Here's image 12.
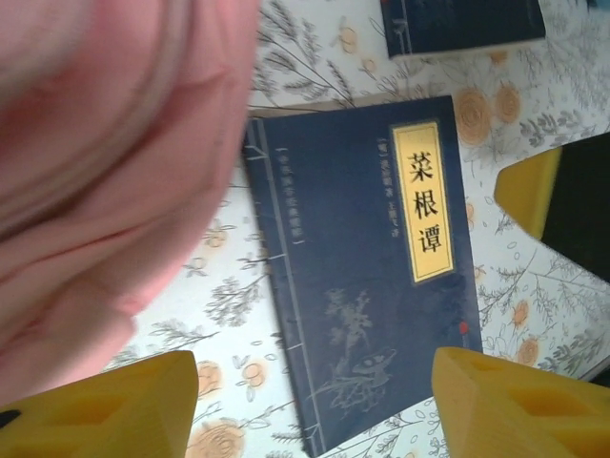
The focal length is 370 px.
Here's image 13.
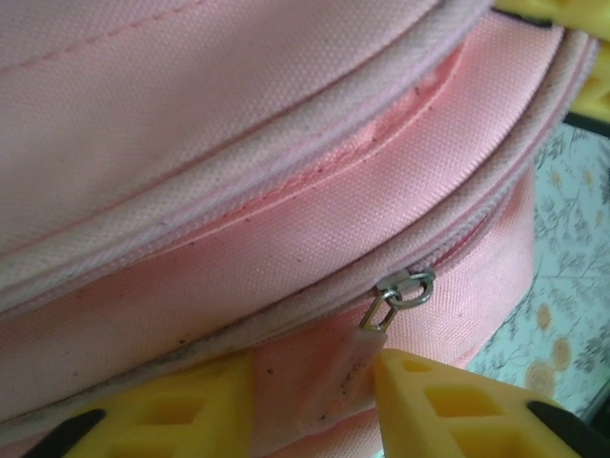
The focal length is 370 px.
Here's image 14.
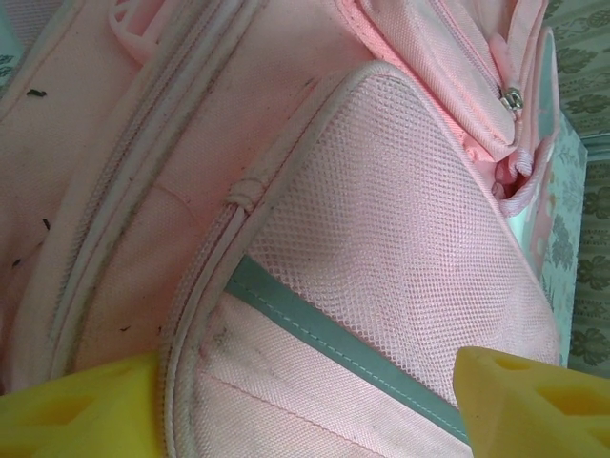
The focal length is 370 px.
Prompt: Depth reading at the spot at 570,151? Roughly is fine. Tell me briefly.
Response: I'd estimate 657 mm.

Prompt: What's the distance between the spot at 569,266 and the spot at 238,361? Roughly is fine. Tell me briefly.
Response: I get 760 mm.

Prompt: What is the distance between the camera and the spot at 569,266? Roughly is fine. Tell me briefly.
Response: Looks like 666 mm.

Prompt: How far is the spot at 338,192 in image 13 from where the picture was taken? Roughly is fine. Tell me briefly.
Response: Depth: 69 mm.

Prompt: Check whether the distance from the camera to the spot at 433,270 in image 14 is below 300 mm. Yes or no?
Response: Yes

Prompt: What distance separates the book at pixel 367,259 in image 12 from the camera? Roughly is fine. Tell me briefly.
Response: It's roughly 210 mm from the lens.

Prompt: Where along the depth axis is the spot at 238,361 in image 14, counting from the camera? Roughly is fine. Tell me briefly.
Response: Close to 86 mm.

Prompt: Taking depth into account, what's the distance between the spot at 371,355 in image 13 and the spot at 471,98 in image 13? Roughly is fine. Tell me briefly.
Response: That's roughly 56 mm.

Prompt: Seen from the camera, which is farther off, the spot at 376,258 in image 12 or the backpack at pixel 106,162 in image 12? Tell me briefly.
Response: The spot at 376,258 in image 12 is farther.

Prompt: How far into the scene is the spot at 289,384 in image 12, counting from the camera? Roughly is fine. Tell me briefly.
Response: Somewhere near 204 mm.

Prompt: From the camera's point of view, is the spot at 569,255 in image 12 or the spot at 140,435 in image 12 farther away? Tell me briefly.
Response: The spot at 569,255 in image 12 lies farther out.

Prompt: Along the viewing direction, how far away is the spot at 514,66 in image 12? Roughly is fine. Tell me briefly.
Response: I'd estimate 272 mm.

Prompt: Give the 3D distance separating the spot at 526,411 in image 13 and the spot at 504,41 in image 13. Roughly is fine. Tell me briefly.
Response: Best guess: 68 mm.

